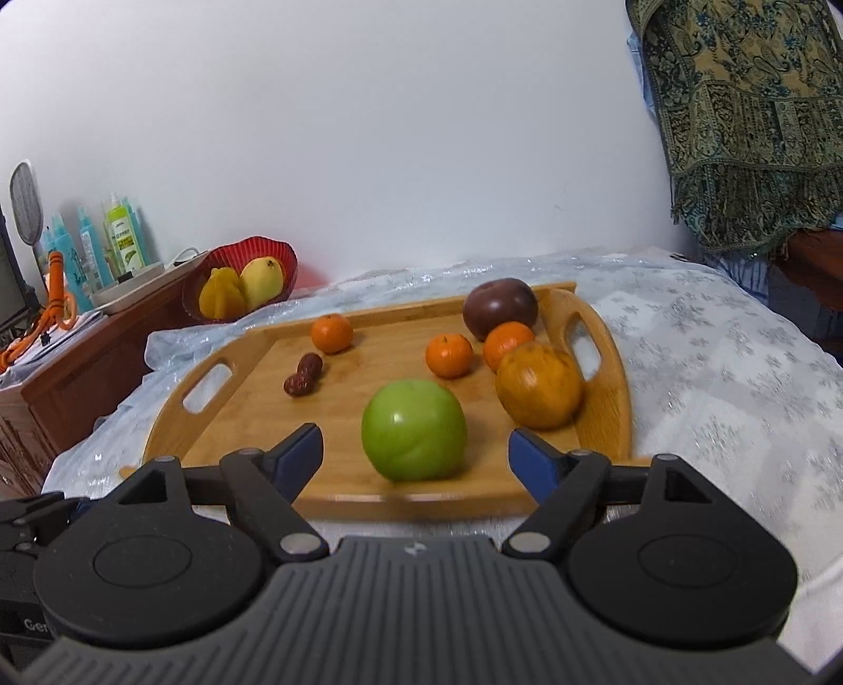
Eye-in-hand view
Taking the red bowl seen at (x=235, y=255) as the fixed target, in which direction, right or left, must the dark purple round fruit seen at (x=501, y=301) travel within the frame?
Left
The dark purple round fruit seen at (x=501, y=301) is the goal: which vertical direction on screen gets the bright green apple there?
Up
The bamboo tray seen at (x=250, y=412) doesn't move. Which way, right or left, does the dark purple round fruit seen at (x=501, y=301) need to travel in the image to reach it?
Left
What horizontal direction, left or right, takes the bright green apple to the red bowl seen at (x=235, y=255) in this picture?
Left
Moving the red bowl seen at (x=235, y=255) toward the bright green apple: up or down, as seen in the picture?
Down
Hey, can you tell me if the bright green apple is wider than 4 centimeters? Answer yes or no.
Yes
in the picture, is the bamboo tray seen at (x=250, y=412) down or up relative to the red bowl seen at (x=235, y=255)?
Down
